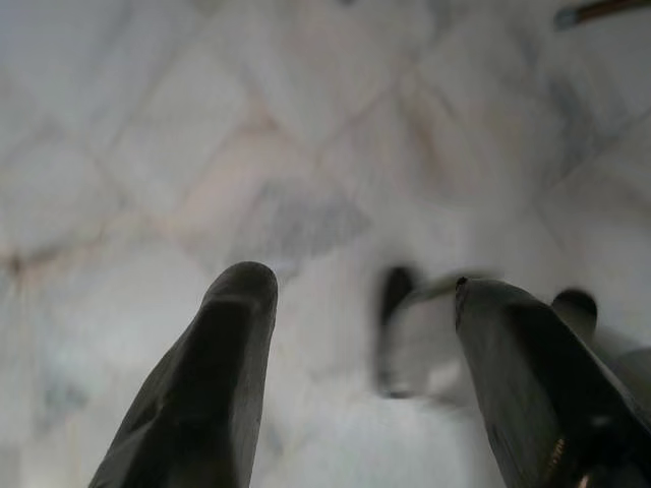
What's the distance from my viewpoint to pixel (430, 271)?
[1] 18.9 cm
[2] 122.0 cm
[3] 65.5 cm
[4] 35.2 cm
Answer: 3
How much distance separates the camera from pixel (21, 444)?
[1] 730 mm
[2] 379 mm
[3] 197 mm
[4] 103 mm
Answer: 1
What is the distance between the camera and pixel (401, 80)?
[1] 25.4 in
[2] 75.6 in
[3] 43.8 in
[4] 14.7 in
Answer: 1
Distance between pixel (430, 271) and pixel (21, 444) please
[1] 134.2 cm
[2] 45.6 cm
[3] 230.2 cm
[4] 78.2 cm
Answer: 4
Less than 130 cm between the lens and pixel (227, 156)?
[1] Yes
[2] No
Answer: 1
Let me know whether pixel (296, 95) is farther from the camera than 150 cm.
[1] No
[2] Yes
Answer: 1
